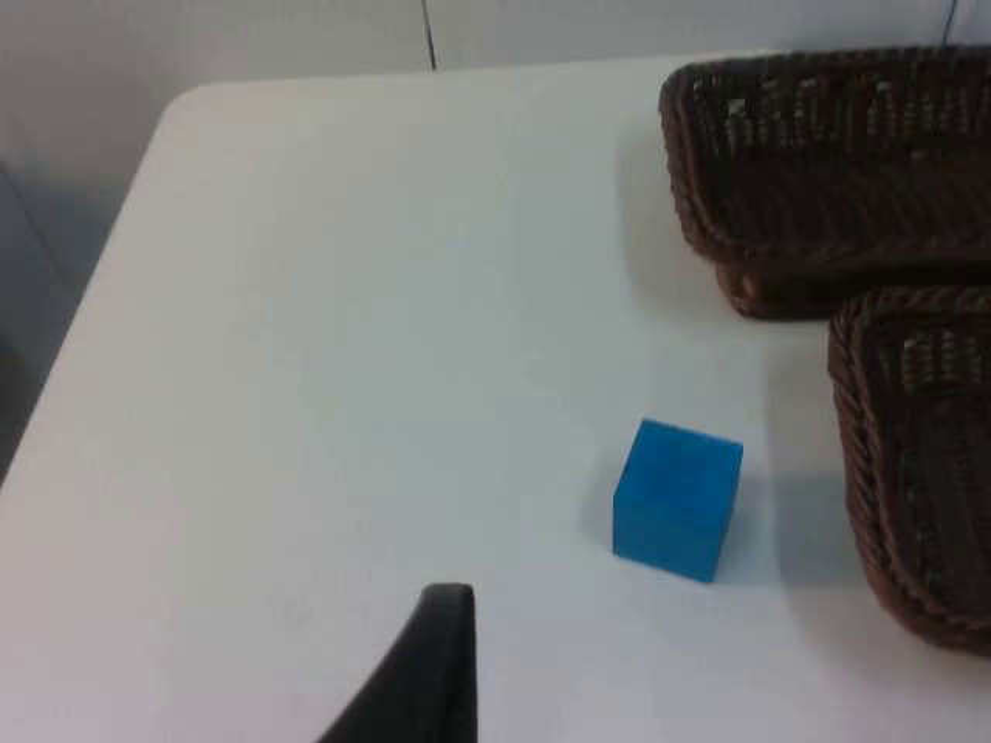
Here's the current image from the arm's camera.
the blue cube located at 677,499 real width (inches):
2.0
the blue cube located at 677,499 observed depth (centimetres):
42.1
